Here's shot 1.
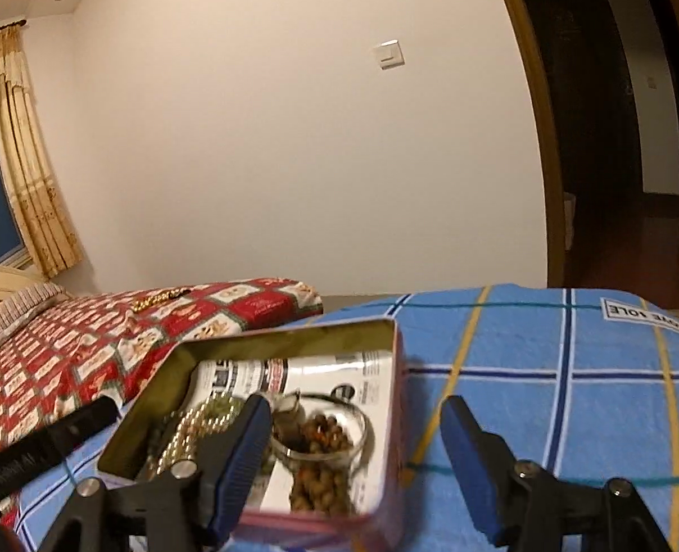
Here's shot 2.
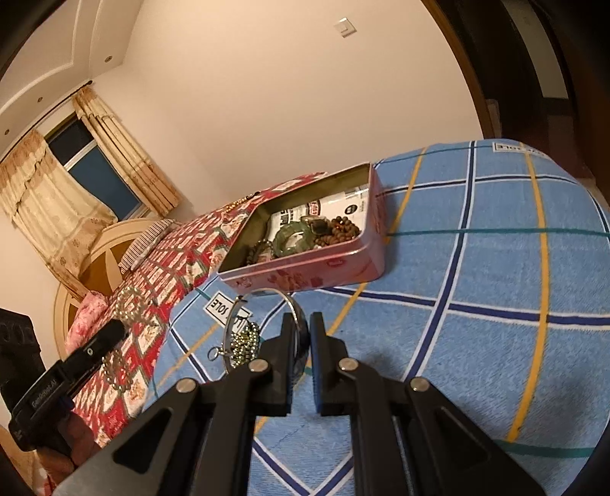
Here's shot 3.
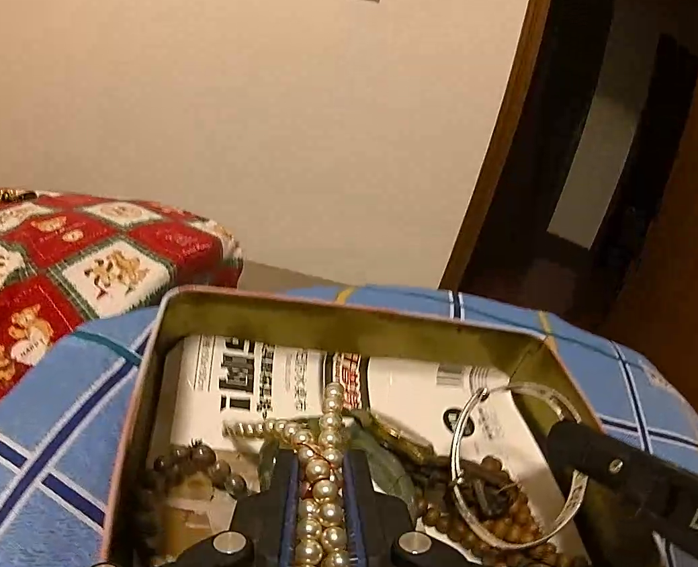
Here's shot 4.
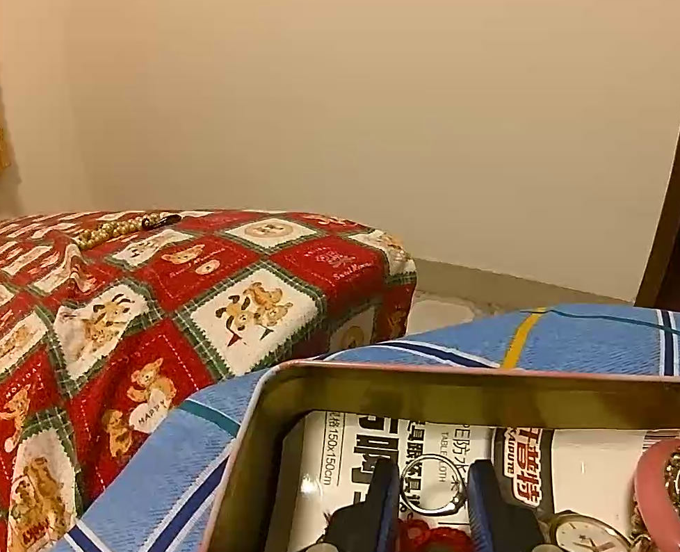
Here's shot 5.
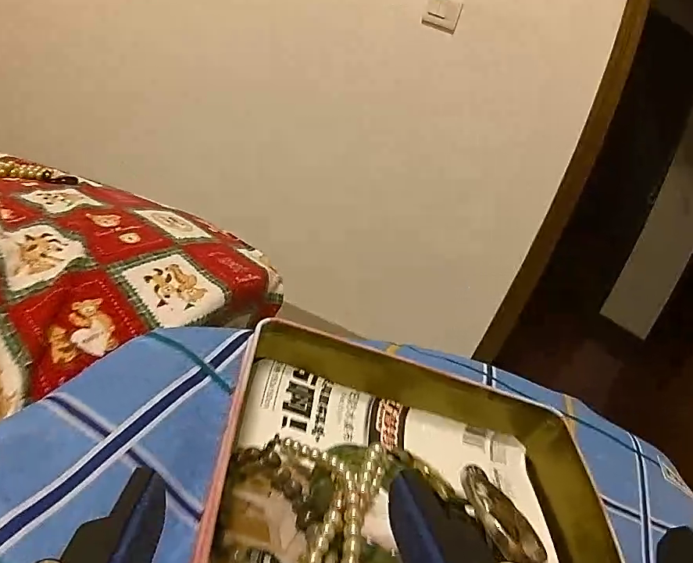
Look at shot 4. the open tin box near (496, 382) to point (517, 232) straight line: 1.13 metres
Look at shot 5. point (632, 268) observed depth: 2.70 metres
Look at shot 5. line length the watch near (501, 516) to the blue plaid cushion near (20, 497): 0.23 metres
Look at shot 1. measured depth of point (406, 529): 0.14 metres
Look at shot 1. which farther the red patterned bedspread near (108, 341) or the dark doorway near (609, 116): The dark doorway
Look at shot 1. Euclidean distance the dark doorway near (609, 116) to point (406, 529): 2.88 metres
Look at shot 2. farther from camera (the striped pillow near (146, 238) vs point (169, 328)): The striped pillow near (146, 238)
